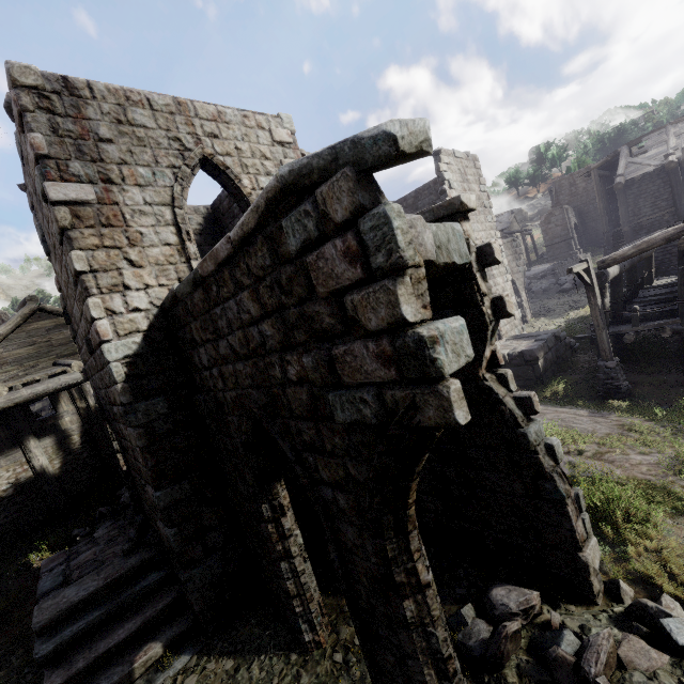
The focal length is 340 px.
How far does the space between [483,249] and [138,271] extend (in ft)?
20.8

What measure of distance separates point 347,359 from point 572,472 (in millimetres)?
8074

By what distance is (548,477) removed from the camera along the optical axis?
17.5ft

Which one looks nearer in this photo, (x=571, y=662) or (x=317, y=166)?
(x=317, y=166)

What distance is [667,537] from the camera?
5984 mm

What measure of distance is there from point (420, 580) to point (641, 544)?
17.2 feet

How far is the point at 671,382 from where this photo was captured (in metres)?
11.9

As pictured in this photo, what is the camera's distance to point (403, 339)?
2504mm

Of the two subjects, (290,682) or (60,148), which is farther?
(60,148)

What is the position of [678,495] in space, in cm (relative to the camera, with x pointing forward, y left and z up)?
(694, -682, -311)

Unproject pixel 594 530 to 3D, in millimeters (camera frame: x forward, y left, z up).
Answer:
(6609, -4885, -3645)

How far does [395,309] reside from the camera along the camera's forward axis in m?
2.50

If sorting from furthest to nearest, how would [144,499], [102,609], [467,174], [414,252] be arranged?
[467,174], [144,499], [102,609], [414,252]

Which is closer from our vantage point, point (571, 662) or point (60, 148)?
point (571, 662)

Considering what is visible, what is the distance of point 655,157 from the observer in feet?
71.8

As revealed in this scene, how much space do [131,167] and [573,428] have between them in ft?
42.9

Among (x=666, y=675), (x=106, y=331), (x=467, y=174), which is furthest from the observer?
(x=467, y=174)

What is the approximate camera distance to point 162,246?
704 cm

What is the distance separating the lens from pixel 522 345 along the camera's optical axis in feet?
49.6

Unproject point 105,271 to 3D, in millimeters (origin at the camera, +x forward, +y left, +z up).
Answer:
(6332, 4383, 1296)

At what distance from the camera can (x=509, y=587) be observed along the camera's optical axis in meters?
5.55

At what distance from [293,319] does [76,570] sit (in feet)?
31.0

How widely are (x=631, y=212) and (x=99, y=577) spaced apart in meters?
32.1
